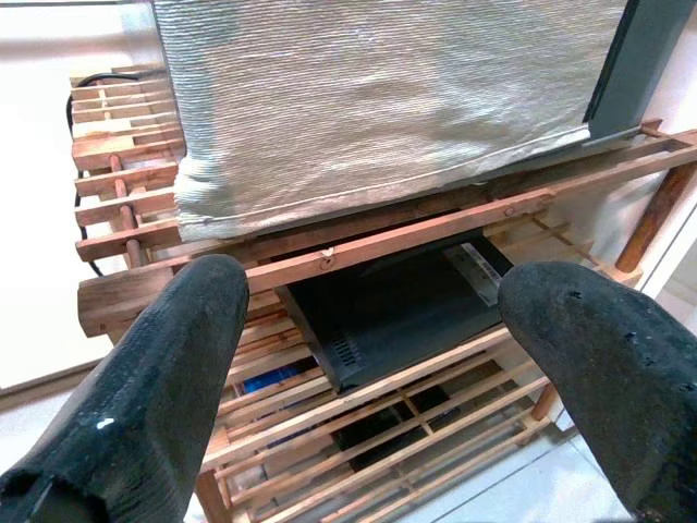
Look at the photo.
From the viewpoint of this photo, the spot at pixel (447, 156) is 30 cm away.
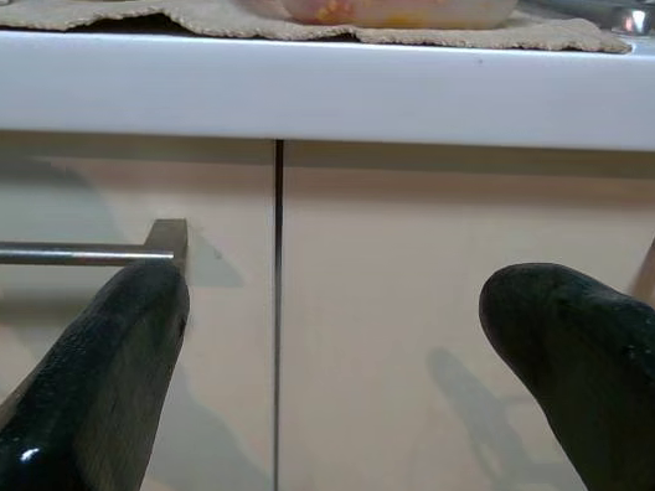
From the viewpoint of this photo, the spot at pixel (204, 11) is 22 cm away.
